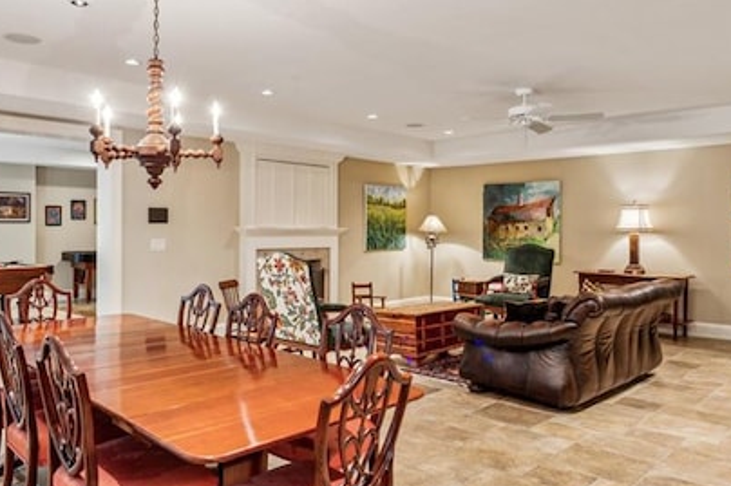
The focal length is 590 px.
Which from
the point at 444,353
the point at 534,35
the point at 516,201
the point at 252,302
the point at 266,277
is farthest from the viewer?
the point at 516,201

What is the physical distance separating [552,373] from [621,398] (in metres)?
0.85

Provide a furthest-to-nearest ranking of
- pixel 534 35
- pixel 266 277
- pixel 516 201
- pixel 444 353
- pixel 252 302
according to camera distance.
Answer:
1. pixel 516 201
2. pixel 444 353
3. pixel 266 277
4. pixel 534 35
5. pixel 252 302

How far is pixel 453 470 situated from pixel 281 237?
15.0 feet

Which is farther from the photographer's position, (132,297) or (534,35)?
(132,297)

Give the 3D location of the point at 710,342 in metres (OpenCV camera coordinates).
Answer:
(3.92, 1.14, 7.37)

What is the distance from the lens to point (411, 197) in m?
9.91

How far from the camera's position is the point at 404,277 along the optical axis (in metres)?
9.78

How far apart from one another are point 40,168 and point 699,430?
9947mm

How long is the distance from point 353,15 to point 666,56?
8.52 ft

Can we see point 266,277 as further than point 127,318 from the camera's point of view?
Yes

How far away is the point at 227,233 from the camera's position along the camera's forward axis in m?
6.87

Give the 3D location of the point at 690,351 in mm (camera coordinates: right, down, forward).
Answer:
(3431, 1158, 6822)

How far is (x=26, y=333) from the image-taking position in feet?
10.1

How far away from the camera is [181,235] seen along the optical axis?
20.8ft

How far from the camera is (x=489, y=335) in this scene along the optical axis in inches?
182

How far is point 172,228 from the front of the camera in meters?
6.24

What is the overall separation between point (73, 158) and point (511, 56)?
281 inches

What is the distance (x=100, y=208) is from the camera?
5.83 m

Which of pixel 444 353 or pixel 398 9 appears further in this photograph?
pixel 444 353

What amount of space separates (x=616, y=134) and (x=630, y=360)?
319 cm

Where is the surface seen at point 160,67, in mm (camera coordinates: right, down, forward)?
(-1005, -859, 2758)

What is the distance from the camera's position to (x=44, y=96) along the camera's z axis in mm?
4530
